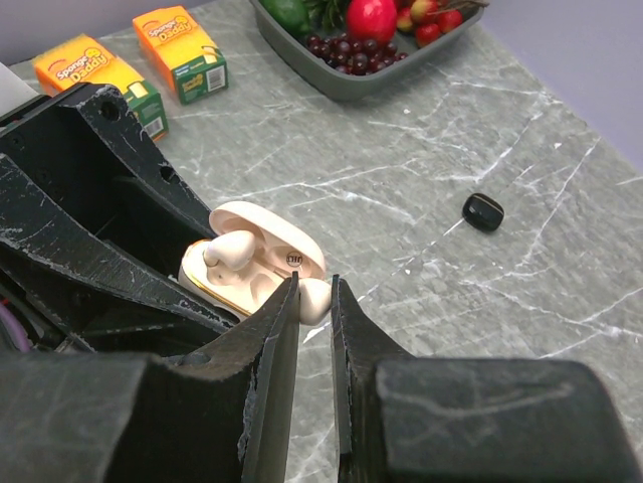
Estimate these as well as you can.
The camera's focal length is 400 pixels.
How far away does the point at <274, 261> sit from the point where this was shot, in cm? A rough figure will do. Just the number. 17
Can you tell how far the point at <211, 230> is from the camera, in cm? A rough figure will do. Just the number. 17
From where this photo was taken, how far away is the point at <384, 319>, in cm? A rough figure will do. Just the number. 45
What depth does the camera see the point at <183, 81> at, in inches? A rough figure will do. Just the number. 19
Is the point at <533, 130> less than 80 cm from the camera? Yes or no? Yes
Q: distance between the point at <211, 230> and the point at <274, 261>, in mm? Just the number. 31
